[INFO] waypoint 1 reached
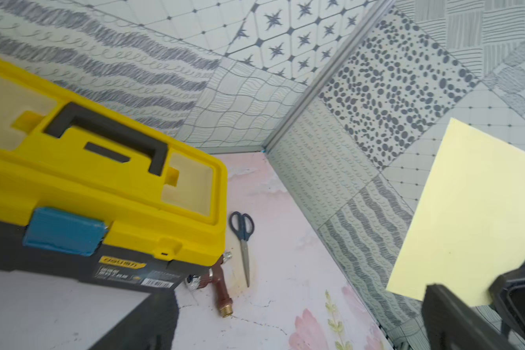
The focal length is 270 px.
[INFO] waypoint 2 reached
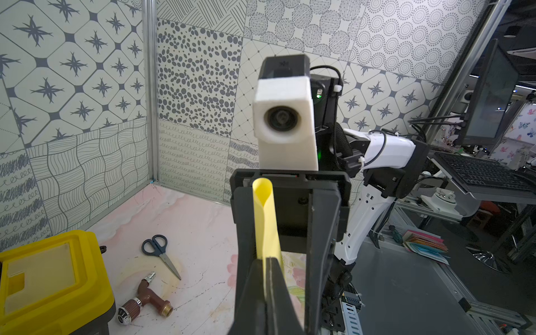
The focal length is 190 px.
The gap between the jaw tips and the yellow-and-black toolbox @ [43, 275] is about 42.0 centimetres.
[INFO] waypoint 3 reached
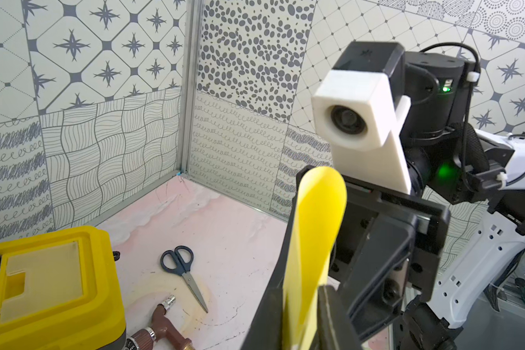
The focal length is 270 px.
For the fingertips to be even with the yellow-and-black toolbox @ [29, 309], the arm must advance 12.6 centimetres.
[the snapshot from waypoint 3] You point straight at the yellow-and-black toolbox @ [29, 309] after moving 30.0 centimetres left and 19.1 centimetres down.
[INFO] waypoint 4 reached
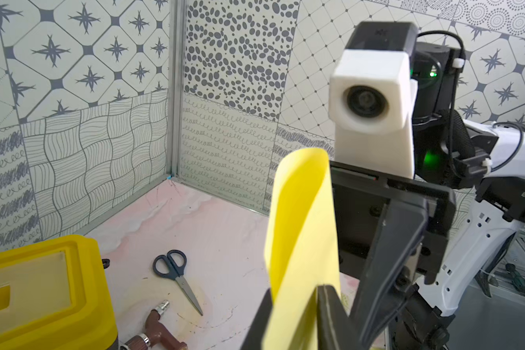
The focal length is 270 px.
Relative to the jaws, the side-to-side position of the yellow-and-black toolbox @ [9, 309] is 32.6 centimetres left.
